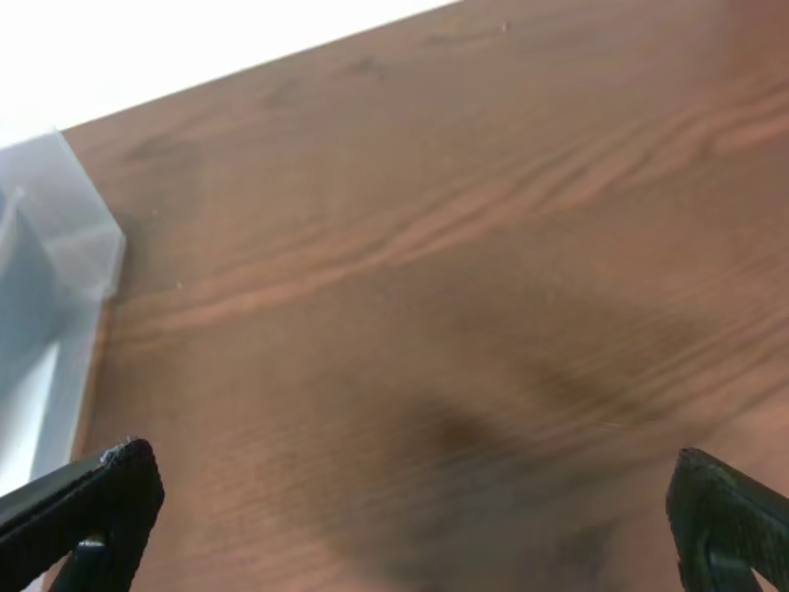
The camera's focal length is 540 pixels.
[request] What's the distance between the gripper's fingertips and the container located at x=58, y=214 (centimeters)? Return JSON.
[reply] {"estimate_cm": 35.1}
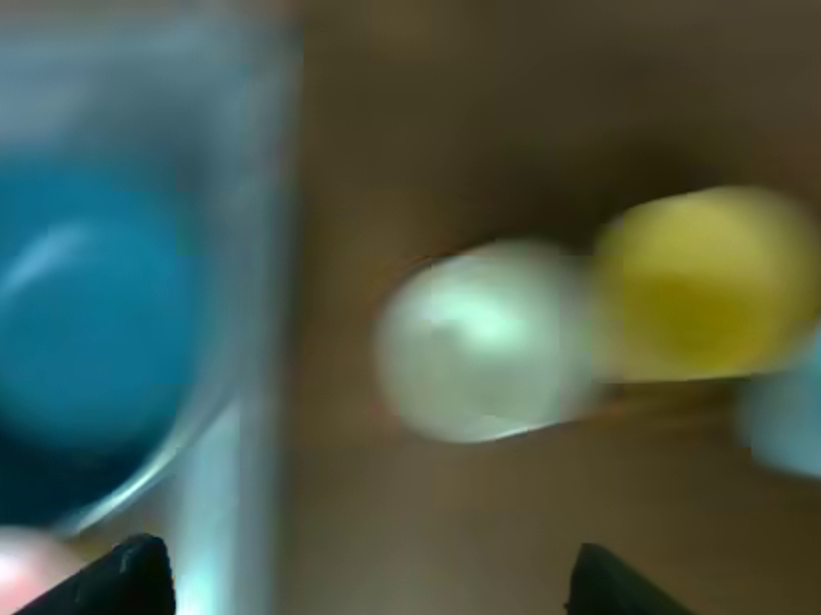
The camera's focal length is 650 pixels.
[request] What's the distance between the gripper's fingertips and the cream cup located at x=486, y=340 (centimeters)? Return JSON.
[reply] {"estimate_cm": 19.3}
